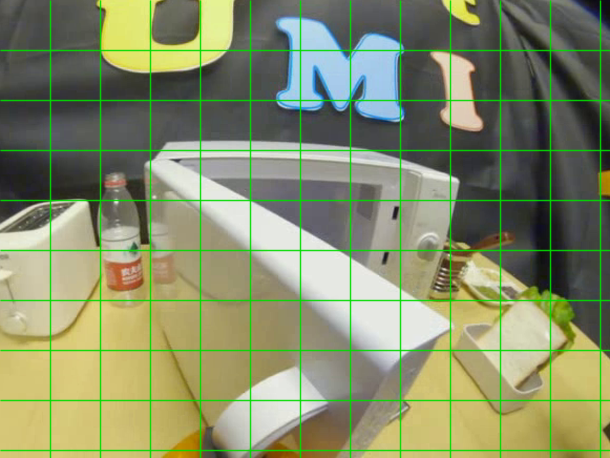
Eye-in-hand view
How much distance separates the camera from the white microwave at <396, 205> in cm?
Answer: 51.1cm
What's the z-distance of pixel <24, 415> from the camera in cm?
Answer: 21.3cm
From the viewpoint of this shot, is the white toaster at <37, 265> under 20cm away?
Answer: no
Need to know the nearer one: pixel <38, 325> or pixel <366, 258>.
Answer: pixel <38, 325>
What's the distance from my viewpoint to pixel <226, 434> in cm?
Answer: 9.8cm
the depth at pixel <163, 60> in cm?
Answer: 61.8cm
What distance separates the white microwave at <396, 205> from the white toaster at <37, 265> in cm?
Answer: 51.8cm
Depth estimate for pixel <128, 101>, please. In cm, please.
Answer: 61.0cm
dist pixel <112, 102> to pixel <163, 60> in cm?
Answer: 15.5cm
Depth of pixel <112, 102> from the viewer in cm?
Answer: 59.6cm
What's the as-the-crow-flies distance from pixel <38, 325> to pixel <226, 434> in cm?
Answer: 41.6cm
